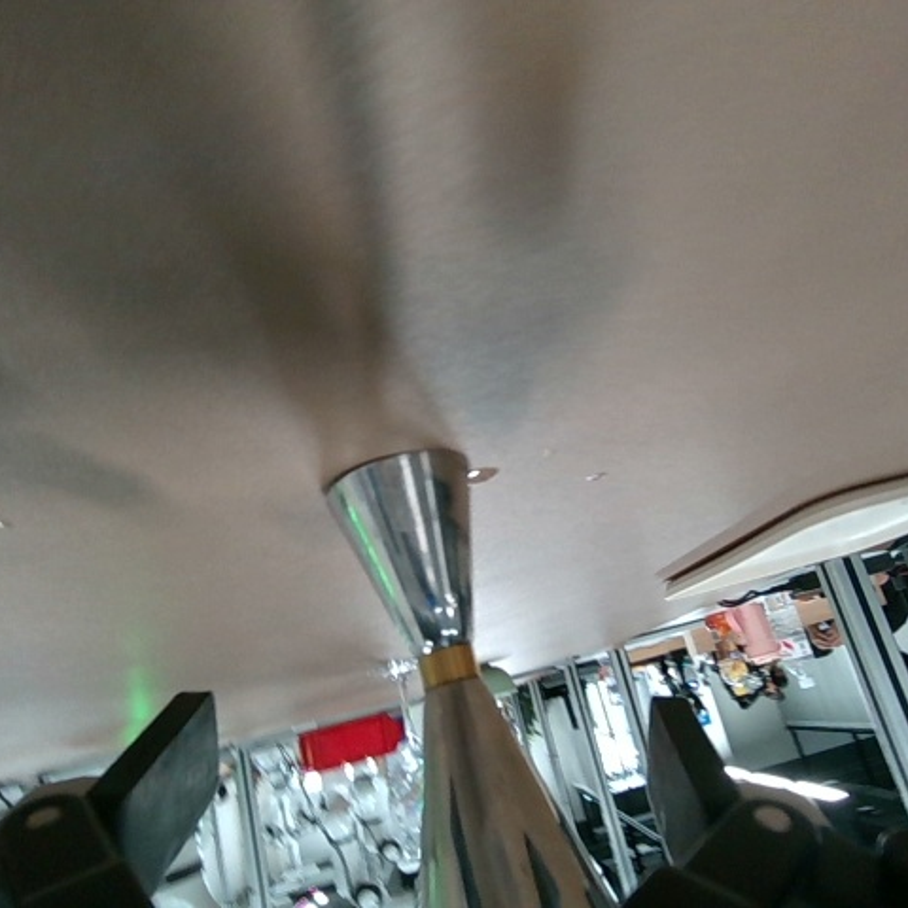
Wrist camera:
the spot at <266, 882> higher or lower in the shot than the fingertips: Lower
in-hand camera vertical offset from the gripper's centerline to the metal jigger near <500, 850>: Down: 19 mm
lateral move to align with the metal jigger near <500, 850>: Right: 15 mm
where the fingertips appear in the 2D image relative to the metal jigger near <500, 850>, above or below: Above
